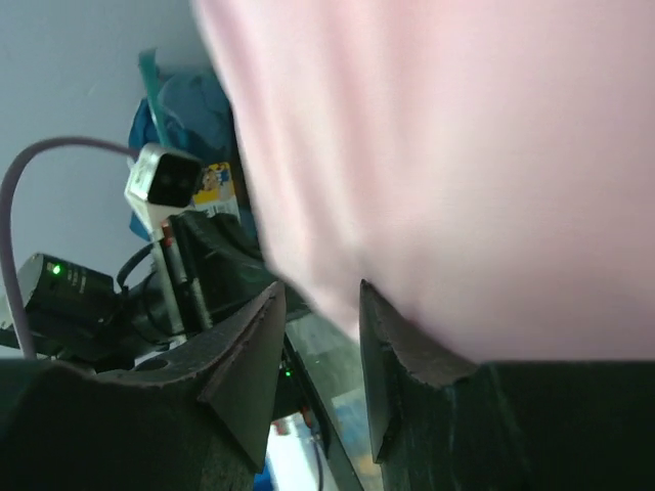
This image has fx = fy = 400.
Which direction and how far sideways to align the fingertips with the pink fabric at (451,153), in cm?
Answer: 4 cm right.
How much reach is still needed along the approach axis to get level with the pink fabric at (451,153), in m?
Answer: 0.01 m.
